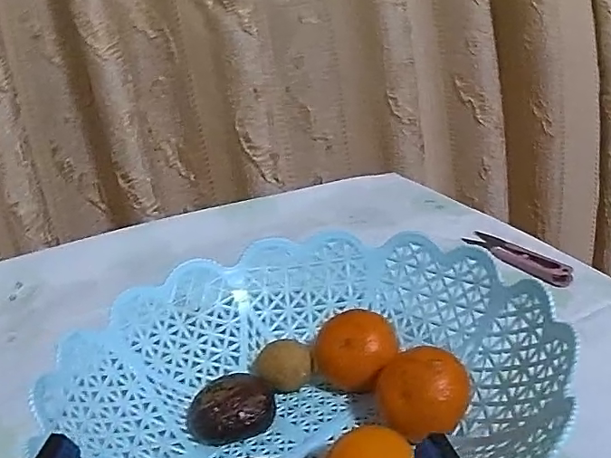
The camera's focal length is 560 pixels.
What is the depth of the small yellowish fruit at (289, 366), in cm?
26.5
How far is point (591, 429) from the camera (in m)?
0.20
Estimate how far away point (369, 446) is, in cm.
18.0
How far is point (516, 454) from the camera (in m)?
0.17
